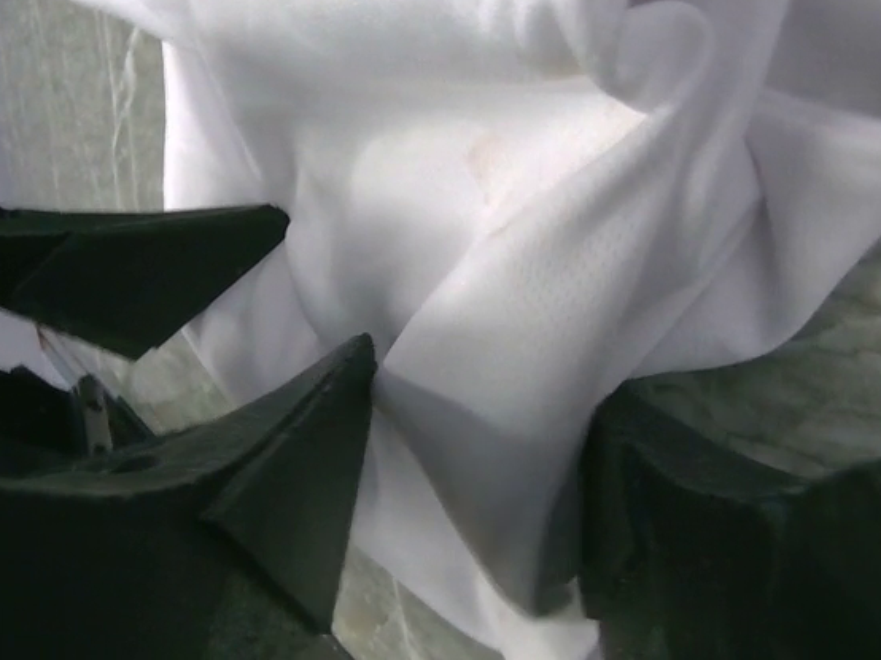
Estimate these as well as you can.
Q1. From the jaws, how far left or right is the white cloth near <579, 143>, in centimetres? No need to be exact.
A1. 2 cm to the right or so.

